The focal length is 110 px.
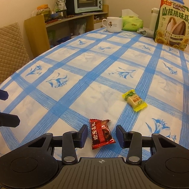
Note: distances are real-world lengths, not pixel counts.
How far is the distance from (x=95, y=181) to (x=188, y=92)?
1.008ft

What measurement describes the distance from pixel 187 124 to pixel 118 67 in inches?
8.61

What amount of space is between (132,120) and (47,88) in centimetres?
19.6

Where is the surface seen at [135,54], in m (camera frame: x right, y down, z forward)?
(0.135, -0.139, 0.340)

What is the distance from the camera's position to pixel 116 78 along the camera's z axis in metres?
0.25

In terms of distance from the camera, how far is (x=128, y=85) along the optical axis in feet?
0.77

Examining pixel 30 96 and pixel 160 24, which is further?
pixel 160 24

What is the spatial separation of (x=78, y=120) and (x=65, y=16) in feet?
3.50

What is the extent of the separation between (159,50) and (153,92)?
0.912 feet

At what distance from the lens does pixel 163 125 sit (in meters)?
0.17

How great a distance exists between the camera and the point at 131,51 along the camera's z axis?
0.36m

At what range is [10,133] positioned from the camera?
165 millimetres

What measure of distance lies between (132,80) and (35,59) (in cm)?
35.4

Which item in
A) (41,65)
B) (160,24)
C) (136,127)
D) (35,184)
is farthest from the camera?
(160,24)

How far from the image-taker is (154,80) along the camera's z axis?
0.803ft

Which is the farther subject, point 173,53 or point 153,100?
point 173,53

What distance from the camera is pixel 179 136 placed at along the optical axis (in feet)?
0.47

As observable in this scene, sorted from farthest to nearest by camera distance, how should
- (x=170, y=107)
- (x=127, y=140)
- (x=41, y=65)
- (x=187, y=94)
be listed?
(x=41, y=65)
(x=187, y=94)
(x=170, y=107)
(x=127, y=140)

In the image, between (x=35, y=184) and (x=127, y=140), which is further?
(x=127, y=140)

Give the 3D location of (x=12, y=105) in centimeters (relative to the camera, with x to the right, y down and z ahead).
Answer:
(-19.9, 2.4, 21.4)

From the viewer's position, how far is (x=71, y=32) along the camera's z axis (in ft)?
4.12

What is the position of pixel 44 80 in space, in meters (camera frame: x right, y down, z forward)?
(-0.130, -0.036, 0.265)

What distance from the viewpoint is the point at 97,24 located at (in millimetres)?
1111
